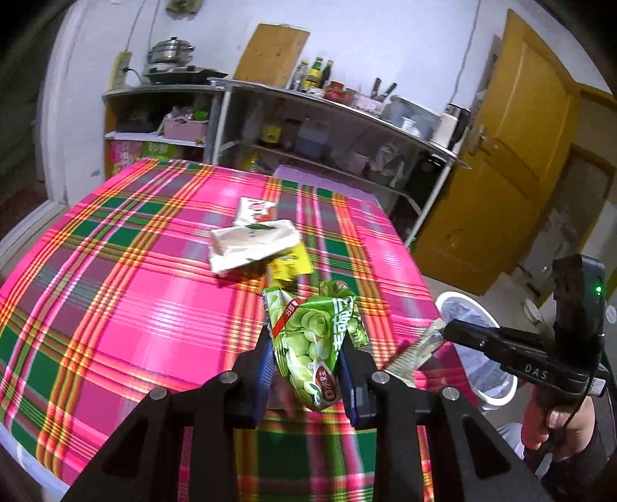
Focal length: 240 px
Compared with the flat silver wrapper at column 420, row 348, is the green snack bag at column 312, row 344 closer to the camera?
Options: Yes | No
Yes

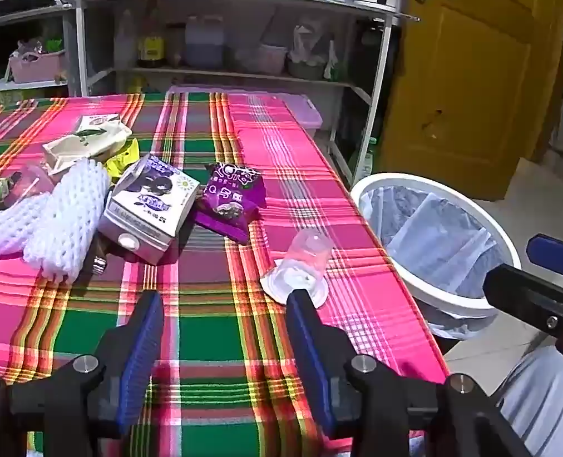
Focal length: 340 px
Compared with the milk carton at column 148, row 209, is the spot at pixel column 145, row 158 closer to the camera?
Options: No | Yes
No

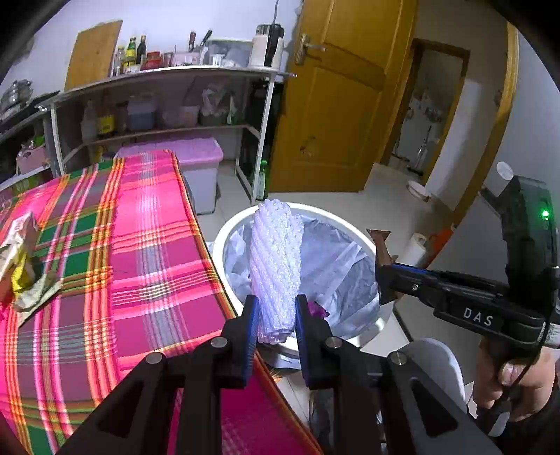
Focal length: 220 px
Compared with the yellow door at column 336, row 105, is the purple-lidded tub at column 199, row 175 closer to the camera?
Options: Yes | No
Yes

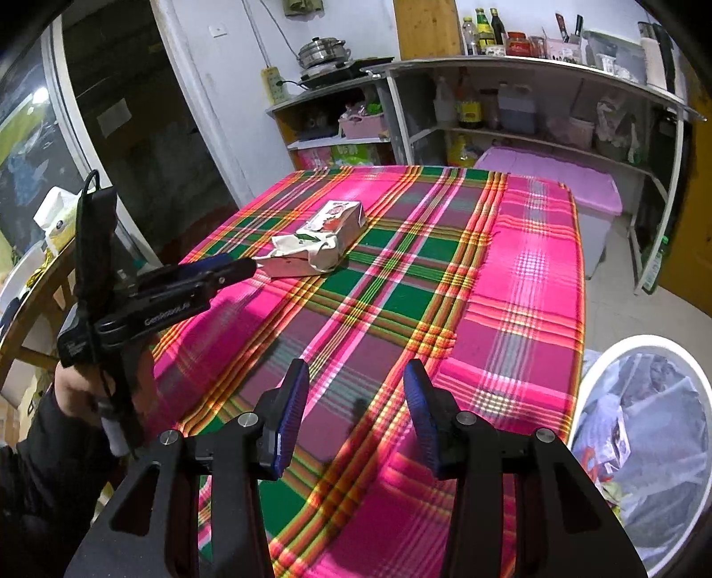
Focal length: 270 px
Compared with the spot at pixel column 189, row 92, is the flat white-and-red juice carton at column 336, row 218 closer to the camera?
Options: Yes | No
Yes

